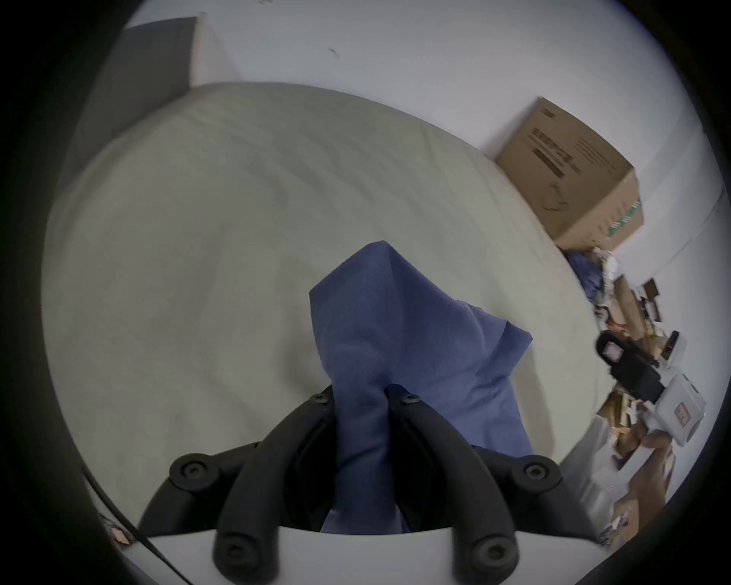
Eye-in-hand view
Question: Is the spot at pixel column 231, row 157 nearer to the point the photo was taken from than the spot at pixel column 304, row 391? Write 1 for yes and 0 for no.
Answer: 0

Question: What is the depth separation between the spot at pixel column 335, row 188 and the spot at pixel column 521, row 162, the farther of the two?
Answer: roughly 46.2 cm

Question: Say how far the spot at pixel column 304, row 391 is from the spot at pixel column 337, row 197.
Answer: roughly 23.5 cm

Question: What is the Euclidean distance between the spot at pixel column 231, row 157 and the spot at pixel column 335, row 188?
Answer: roughly 17.9 cm

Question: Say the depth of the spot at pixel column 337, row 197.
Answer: roughly 26.9 cm

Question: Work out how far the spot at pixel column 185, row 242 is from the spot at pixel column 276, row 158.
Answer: roughly 19.2 cm

